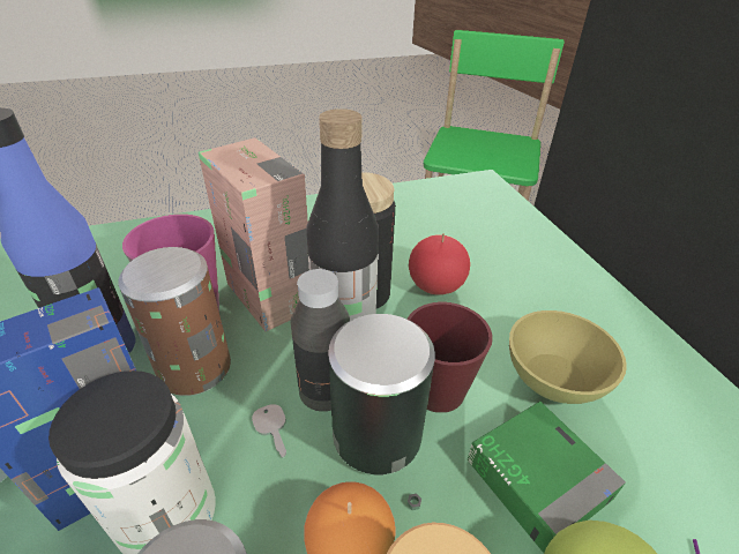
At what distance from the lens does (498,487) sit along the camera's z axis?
35.3cm

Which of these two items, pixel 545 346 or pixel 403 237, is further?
pixel 403 237

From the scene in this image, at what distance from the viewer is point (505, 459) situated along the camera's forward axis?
35.3 cm

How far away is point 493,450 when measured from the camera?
359 mm

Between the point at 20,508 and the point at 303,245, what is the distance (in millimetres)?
297

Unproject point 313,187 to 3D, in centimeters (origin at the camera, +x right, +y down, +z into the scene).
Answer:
(-30.8, -49.3, 260.9)

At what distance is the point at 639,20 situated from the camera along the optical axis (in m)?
0.600

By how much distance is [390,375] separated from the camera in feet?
1.012

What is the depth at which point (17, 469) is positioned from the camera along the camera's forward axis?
28.7cm

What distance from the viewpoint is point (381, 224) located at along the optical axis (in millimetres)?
441

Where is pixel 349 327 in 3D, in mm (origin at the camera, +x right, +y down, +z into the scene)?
(-15, 36, 342)

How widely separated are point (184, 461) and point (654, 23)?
2.267 feet

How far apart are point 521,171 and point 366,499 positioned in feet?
5.561

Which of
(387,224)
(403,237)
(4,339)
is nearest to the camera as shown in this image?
(4,339)

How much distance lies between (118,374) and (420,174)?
2.590 m

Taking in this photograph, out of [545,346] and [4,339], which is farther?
[545,346]

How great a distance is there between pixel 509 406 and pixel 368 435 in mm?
154

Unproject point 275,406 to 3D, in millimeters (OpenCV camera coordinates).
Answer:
(-82, 114, 414)

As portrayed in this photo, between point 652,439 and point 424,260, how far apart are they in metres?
0.259

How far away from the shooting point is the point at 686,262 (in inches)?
23.54

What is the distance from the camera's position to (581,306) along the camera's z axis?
20.75 inches

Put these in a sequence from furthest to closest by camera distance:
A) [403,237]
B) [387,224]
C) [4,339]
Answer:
[403,237] > [387,224] > [4,339]

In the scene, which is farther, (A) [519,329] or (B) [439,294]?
(B) [439,294]
